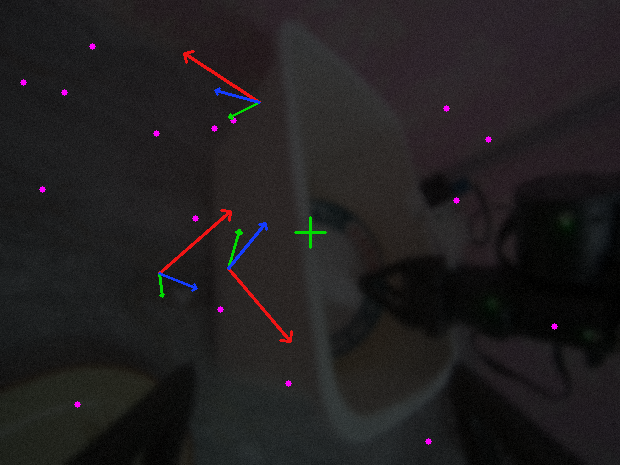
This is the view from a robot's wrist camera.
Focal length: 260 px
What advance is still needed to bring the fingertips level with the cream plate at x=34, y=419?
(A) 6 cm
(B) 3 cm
A
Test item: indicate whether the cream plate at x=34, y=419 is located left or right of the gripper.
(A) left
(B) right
A
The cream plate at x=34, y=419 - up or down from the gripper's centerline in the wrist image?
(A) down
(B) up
A
